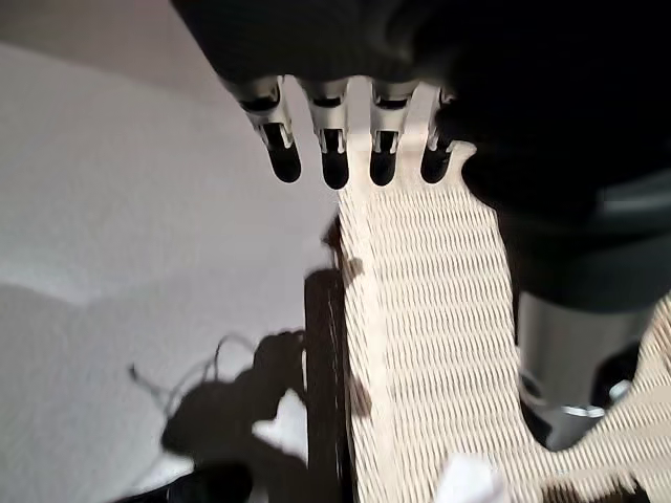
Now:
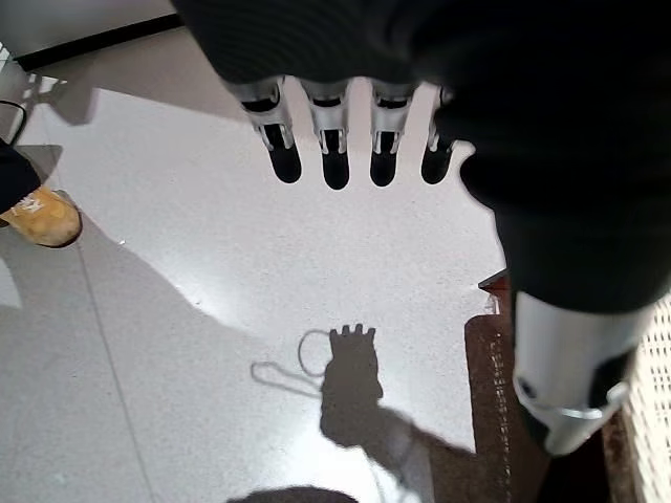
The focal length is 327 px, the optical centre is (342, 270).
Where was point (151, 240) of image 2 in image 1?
out of view
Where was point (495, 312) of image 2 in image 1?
[332, 265]
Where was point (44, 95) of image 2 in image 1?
out of view
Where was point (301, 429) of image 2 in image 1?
[117, 391]
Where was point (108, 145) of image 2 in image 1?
out of view
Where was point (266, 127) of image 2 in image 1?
on the gripper
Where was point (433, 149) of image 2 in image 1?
on the gripper
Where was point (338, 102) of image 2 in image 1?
on the gripper
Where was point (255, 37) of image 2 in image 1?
on the gripper
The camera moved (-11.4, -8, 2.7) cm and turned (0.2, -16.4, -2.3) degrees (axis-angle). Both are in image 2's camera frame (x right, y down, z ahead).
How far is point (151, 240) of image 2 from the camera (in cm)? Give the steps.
In image 1: out of view, so can't triangulate
Depth by eye ≈ 62.8 cm
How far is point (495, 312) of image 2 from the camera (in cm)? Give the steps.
In image 1: (332, 265)
Lens distortion: small
With the camera's turn undone = (332, 265) rotated by (-0.2, 16.4, 2.3) degrees = (428, 268)
Shift in x = 428 - 495 = -67 px
Pixels from centre = 428 - 342 = 86 px
Depth = (focal length · move right - pixels from centre · move ahead) / shift = (327 · (-11.4) - 86 · 2.7) / (-67) = (-3727.8 - 232.2) / (-67) = -3960 / (-67) = 59.1 cm
